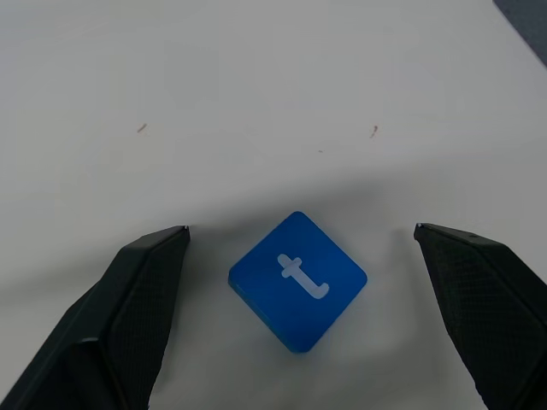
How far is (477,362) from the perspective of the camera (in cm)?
7.3

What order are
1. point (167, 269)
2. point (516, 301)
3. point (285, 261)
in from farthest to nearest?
1. point (285, 261)
2. point (167, 269)
3. point (516, 301)

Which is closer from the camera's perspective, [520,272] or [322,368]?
[520,272]

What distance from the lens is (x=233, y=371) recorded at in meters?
0.099

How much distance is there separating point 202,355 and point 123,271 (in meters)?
0.045

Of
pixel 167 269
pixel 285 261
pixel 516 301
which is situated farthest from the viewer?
pixel 285 261

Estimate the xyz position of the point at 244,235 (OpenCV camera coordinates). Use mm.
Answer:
(-8, 11, 118)

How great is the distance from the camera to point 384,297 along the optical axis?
0.379 feet

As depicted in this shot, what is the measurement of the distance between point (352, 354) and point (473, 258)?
0.168ft

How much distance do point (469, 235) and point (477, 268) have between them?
1.5 cm

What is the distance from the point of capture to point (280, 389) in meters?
0.099

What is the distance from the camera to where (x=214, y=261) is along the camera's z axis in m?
0.112

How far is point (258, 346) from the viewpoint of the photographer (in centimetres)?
10.4

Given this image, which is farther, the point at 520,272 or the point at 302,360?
the point at 302,360

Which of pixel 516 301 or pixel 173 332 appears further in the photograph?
pixel 173 332

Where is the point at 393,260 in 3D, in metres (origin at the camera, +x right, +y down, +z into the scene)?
(0.045, 0.021, 0.122)

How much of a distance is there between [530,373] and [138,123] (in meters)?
0.138

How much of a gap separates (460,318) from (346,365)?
40 mm

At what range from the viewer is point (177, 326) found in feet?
0.335

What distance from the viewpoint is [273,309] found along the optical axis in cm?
10.1

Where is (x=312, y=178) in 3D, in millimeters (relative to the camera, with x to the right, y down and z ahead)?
(17, -10, 133)

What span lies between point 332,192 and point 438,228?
4.5 cm

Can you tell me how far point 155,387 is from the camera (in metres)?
0.093
